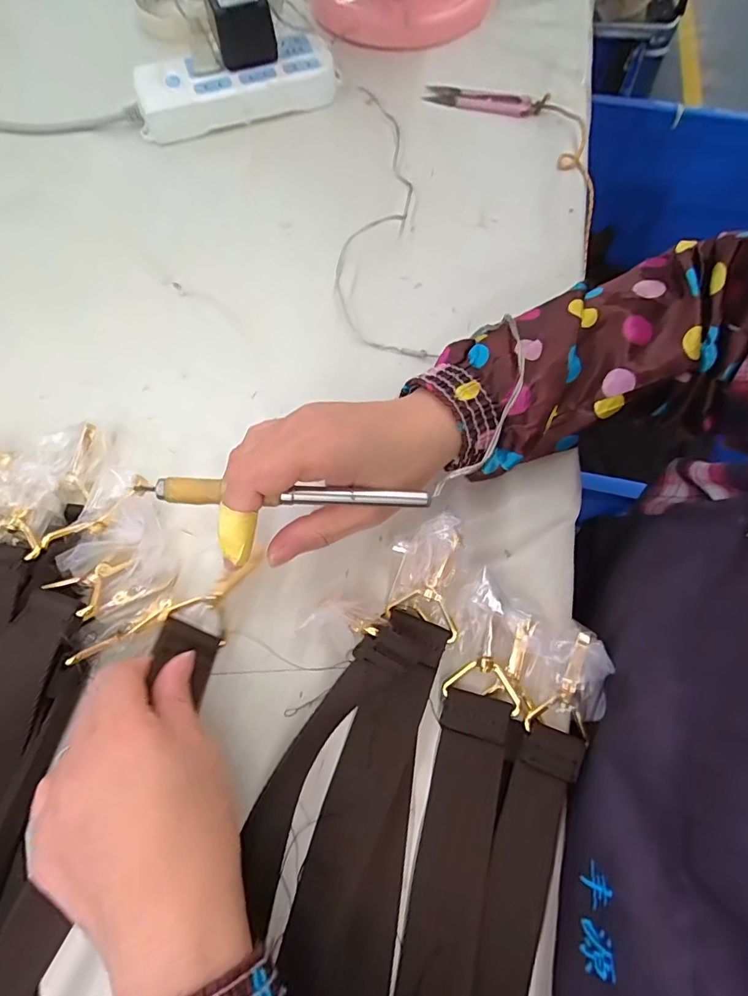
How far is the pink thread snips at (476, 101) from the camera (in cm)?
45.4
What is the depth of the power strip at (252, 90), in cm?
44.6
